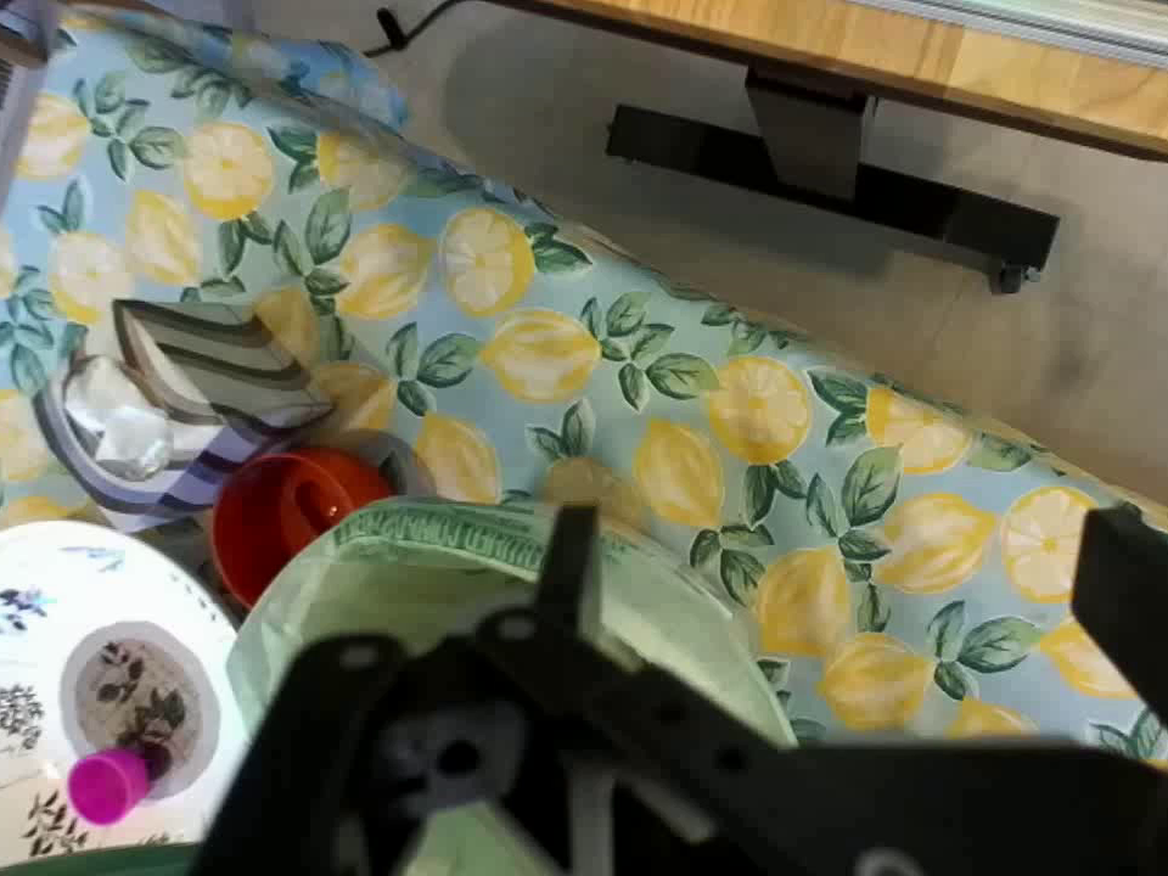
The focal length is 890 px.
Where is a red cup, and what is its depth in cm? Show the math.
Position in the image: (270, 511)
Opposite edges: (214, 563), (352, 453)
Size in the image = √((352 - 214)² + (563 - 453)²) = 176 px
True size ≈ 12.8 cm
Distance = focal length · true size / size in the image = 890 · 12.8 / 176 = 64.7 cm
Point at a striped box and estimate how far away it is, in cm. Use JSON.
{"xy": [220, 364], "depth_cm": 61.9}
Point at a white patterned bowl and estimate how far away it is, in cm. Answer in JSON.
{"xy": [1, 668], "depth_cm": 76.7}
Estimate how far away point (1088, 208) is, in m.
1.391
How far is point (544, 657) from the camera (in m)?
0.110
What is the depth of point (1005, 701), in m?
0.633
